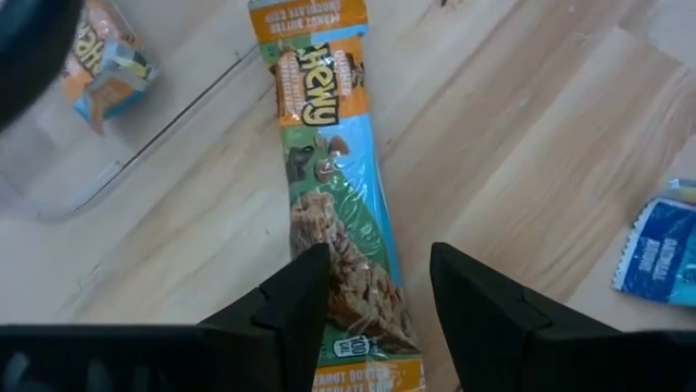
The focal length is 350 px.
Operator: Estimate the camera's range to the chewy bar @ [310, 32].
Robot: Roughly 12.3 cm
Operator: Find the gripper-frame vertical offset from the pointing axis to the chewy bar @ [310, 32].
Robot: Up: 6.9 cm
Operator: What lateral offset separates the chewy bar @ [310, 32] from the gripper's fingertips?
Robot: Left: 2.4 cm
